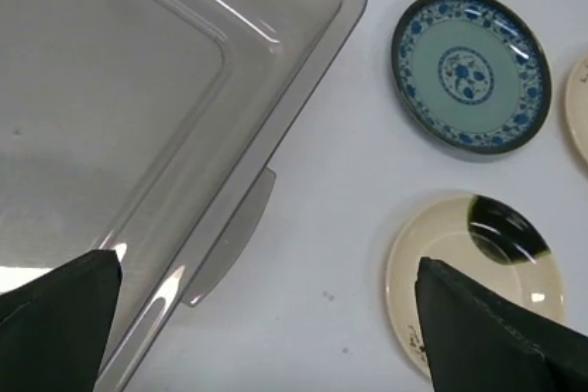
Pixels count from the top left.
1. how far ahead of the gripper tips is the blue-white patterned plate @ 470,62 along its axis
About 318 millimetres.
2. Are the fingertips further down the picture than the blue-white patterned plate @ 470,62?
Yes.
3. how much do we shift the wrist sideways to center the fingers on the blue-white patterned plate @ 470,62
Right by 162 millimetres.
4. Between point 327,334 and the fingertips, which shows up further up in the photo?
The fingertips.
